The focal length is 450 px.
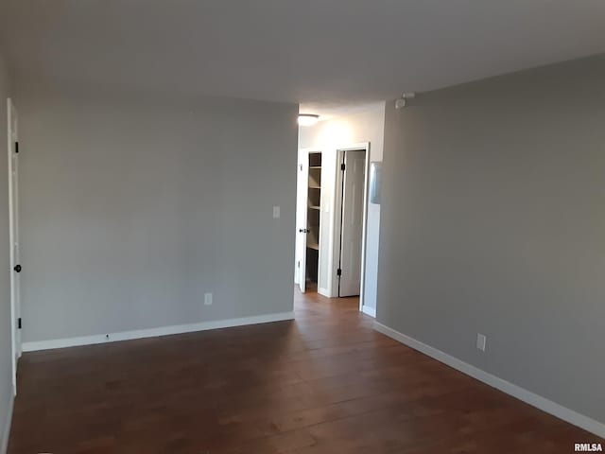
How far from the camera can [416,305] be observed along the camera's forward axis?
4281 millimetres

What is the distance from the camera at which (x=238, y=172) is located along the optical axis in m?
4.67

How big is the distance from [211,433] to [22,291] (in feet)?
7.38

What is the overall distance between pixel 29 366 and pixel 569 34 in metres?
4.39

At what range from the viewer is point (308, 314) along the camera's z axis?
17.5 ft

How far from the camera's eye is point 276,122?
189 inches

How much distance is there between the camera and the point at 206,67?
3326 millimetres

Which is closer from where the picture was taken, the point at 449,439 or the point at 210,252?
the point at 449,439

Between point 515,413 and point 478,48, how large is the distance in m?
2.42

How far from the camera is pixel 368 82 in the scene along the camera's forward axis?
369cm

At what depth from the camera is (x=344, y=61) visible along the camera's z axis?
3.03m

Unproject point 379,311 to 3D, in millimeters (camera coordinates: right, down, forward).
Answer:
(810, 890, 4766)

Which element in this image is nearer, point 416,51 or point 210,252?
point 416,51

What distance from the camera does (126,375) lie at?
3.57 metres

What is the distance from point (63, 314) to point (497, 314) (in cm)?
367

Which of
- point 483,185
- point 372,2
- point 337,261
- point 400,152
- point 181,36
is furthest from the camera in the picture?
point 337,261

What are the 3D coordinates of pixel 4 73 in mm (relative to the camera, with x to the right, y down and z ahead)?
(-1901, -979, 2889)

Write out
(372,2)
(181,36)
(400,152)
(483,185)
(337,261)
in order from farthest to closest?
(337,261)
(400,152)
(483,185)
(181,36)
(372,2)

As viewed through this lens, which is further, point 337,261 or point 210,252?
point 337,261

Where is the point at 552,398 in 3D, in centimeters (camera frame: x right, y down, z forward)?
(172, 118, 312)

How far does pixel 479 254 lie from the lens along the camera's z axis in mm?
3625

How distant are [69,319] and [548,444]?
3852 mm

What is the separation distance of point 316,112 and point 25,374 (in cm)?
386
